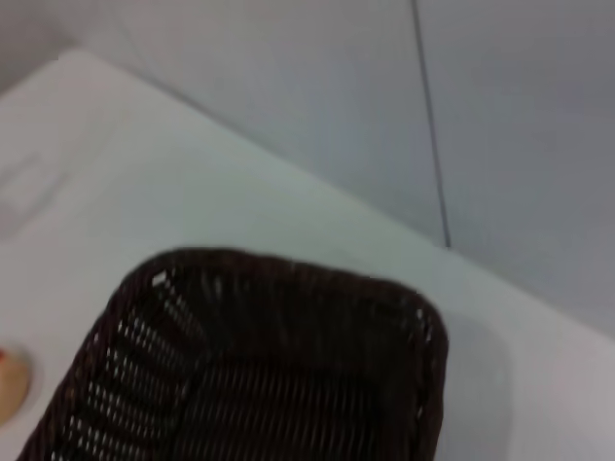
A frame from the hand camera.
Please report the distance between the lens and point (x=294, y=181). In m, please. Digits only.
0.543

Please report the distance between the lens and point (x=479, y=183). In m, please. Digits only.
0.362

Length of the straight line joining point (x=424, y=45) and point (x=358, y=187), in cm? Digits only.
19.9

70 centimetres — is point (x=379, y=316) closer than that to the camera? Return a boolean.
True

